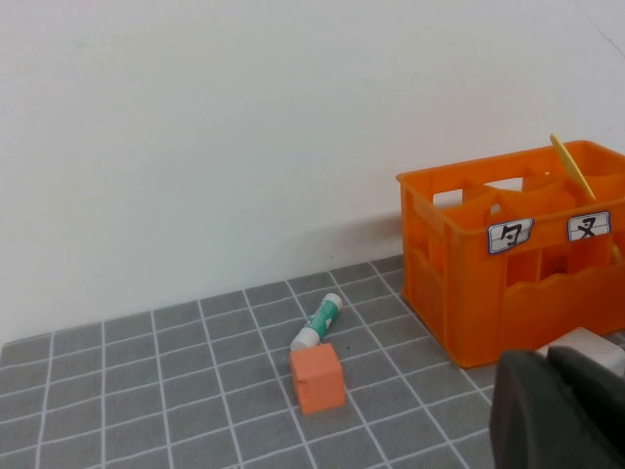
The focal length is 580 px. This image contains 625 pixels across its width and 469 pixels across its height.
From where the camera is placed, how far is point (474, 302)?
1.553 ft

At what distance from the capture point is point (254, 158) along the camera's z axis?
0.613 meters

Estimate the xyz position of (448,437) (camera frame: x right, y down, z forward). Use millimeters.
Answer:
(101, 149, 439)

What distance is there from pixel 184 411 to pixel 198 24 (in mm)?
348

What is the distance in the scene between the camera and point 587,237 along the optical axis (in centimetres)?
46.9

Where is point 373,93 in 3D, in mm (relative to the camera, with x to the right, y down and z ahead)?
(63, -152, 616)

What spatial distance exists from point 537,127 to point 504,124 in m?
0.044

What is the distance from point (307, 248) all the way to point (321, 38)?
231 millimetres

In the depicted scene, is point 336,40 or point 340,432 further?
point 336,40

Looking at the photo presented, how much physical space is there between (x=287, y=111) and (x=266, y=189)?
0.086 metres

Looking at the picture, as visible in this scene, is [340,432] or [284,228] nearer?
[340,432]

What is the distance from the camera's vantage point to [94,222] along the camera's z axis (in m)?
0.600

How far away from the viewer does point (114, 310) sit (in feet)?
2.124

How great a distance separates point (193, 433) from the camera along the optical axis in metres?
0.476

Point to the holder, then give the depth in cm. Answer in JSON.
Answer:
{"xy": [518, 254], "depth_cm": 47.1}

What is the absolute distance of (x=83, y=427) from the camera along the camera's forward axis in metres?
0.498

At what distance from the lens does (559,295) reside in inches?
19.26

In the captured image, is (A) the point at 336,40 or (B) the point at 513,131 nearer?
(A) the point at 336,40
